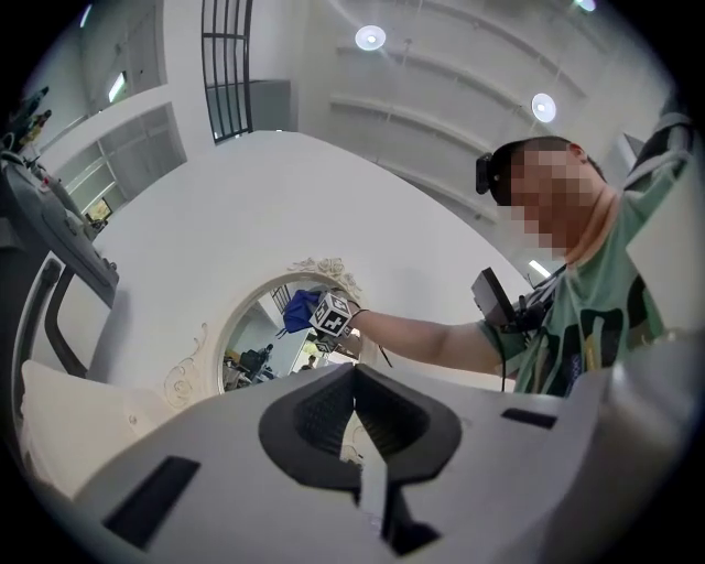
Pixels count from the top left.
Which sits further from the lens, the point at [332, 162] or the point at [269, 307]?
Answer: The point at [332, 162]
So how far away from us is the point at [227, 339] in this picture? Roughly is fine.
Answer: Approx. 0.47 metres
i need the depth for the point at [306, 175]
Roughly is fine.
Answer: Approx. 1.11 metres
Could you estimate how far the point at [236, 151] is from the camera? Roughly is fine.
Answer: Approx. 1.31 metres
Distance of the point at [337, 213] from the lens? Roughly is fine.
Answer: Approx. 0.90 metres
How far away does the point at [338, 356] sit from the point where this was shot? Roughly is fine.
Answer: Approx. 0.54 metres
